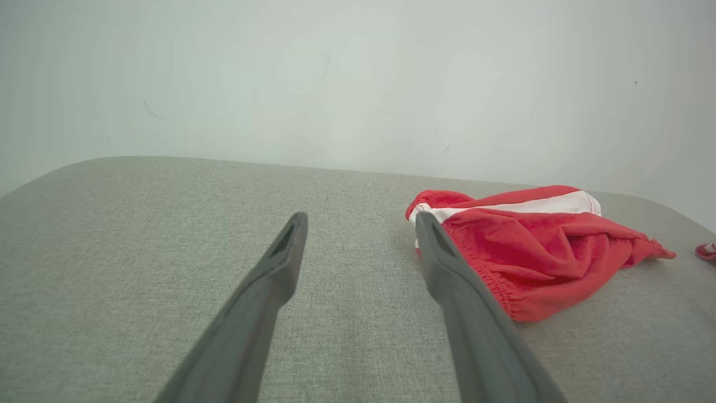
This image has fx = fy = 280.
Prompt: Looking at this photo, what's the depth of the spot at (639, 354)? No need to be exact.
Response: About 18 cm.

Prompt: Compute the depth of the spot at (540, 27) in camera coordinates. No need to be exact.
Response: About 46 cm.

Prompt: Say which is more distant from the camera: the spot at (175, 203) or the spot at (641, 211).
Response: The spot at (641, 211).

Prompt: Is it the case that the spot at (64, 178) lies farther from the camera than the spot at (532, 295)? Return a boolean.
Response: True

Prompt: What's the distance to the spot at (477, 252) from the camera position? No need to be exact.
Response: About 20 cm.

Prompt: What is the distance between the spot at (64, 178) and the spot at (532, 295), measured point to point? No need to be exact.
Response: About 48 cm.

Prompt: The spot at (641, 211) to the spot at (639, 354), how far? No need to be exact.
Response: About 36 cm.

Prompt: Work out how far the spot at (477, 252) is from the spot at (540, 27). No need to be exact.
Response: About 48 cm.

